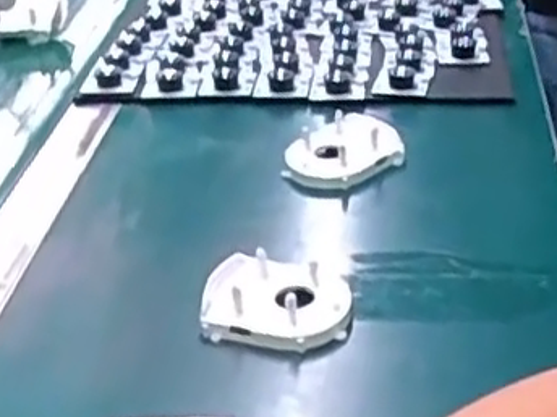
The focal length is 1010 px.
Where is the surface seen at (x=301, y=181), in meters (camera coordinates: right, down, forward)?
(0.017, -0.019, 0.705)

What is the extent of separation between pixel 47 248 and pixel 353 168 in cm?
21.1

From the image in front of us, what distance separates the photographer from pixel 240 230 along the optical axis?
67.0cm

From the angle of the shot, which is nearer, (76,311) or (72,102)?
(76,311)

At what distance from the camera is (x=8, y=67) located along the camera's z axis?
96.0cm

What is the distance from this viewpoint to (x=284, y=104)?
0.810 m

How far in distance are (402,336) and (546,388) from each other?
0.213 meters

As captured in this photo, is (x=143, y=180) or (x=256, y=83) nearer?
(x=143, y=180)

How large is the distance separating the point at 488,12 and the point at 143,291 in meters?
0.473

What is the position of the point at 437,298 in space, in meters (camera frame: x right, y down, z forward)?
(0.094, 0.053, 0.591)

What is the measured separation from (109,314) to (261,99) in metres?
0.266

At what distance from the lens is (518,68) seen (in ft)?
2.728

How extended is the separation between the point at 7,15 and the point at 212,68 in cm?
22.4

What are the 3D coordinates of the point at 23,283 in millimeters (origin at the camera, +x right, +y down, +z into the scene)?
(-153, 45, 622)

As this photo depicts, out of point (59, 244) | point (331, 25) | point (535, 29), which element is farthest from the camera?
point (535, 29)

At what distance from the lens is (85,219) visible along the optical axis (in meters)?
0.676

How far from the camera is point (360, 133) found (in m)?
0.718

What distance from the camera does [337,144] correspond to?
71.9cm

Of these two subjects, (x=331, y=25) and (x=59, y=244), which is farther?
(x=331, y=25)

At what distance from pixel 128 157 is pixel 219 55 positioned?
15.3cm

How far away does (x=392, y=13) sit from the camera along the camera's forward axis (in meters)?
0.913

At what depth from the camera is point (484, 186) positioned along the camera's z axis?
67.4 cm

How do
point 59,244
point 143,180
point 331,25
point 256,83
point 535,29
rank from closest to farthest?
point 59,244 < point 143,180 < point 256,83 < point 331,25 < point 535,29
